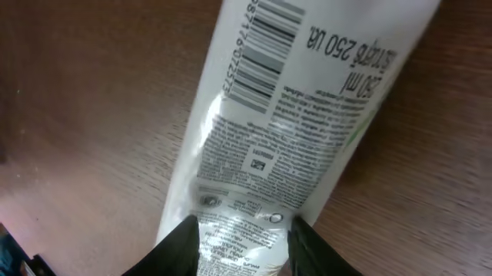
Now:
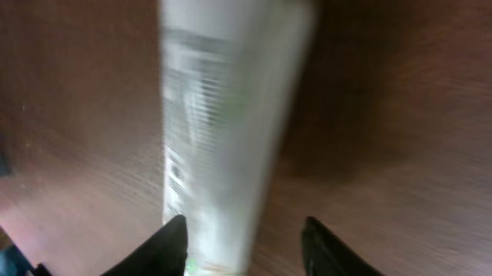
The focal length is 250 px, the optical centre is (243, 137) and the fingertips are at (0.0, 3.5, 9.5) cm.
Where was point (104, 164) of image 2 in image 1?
[106, 155]
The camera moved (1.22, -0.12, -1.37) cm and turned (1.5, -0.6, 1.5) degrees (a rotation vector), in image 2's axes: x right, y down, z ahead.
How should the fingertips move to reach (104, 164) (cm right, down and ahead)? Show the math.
Match in image 1: (106, 155)
Lens distortion: small
Corrected for the turn = (106, 155) rotated by (-1.5, 0.6, -1.5) degrees = (110, 165)
Parallax in x = 110 - 104 = 6 px, too small to triangulate
Depth by eye ≈ 22.6 cm
Right of the camera = (x - centre x) * depth / focal length = (104 - 243) * 22.6 / 250 = -12.6 cm
Down from the camera = (y - centre y) * depth / focal length = (164 - 137) * 22.6 / 250 = 2.4 cm
From the fingertips = (right, down, depth) - fingertips = (-12.6, 2.4, 22.6) - (0.0, 3.5, 9.5) = (-12.6, -1.1, 13.1) cm
Between the fingers? no
